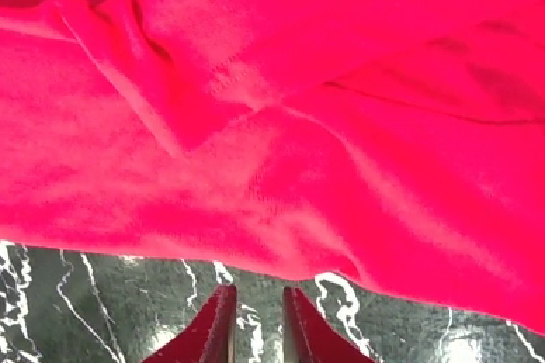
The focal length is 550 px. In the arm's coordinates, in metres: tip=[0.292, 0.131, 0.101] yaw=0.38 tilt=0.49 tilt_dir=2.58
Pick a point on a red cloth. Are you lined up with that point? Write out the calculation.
Red cloth: pixel (388, 85)
Where the gripper would land: (320, 184)
Gap right in the picture ≈ 0.023 m
Gap up in the picture ≈ 0.040 m
Picture right, in the arm's axes = (cos(yaw), sin(yaw)) = (cos(0.38), sin(0.38)) = (0.929, 0.371)
Picture up, in the arm's axes = (-sin(yaw), cos(yaw)) = (-0.371, 0.929)
Move = gap right * picture right + gap up * picture up = 0.023 * (0.929, 0.371) + 0.040 * (-0.371, 0.929) = (0.007, 0.046) m
Target = tip + move = (0.292, 0.131) + (0.007, 0.046) = (0.299, 0.177) m
Distance to move = sqrt(0.007^2 + 0.046^2) = 0.047 m
Lined up (within 0.02 m)? 0.047 >= 0.02, so no
